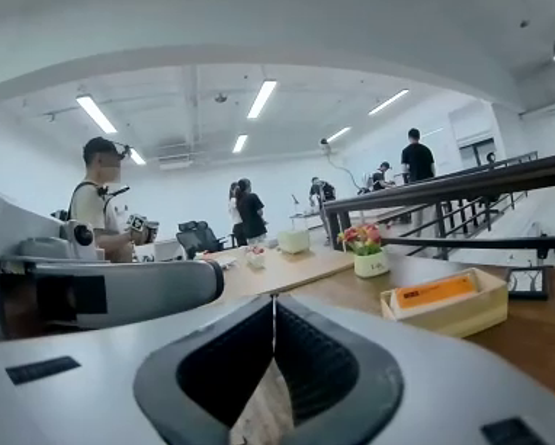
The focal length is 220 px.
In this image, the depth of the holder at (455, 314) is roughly 317 millimetres.
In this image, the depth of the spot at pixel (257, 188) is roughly 5242 millimetres.
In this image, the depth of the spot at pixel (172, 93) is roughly 3247 millimetres.
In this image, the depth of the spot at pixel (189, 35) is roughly 1096 millimetres.
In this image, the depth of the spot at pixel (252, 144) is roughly 5202 millimetres.
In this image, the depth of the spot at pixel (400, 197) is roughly 874 millimetres.
